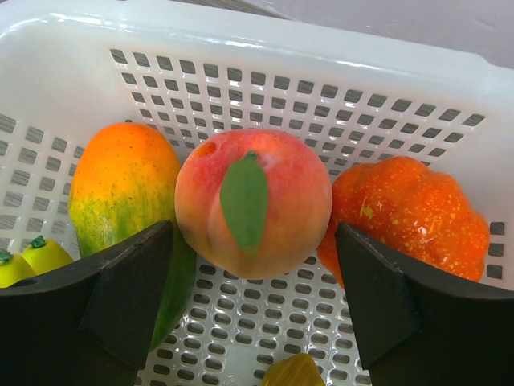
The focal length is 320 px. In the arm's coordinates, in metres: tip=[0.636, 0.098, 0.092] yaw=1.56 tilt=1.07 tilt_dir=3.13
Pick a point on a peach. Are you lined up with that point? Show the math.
Peach: pixel (297, 174)
Going straight down, the gripper lands at: (252, 230)
Gap right in the image ~ 0.018 m
Gap up in the image ~ 0.019 m
Image right, in the arm's axes = (cos(yaw), sin(yaw)) = (cos(1.56), sin(1.56)) = (0.011, 1.000)
Image up, in the arm's axes = (-sin(yaw), cos(yaw)) = (-1.000, 0.011)
Move = gap right * image right + gap up * image up = 0.018 * (0.011, 1.000) + 0.019 * (-1.000, 0.011) = (-0.019, 0.018) m
Target = tip + move = (0.636, 0.098) + (-0.019, 0.018) = (0.617, 0.116) m
Distance to move = sqrt((-0.019)**2 + 0.018**2) = 0.026 m
Lined up (within 0.02 m)? 0.026 >= 0.02, so no
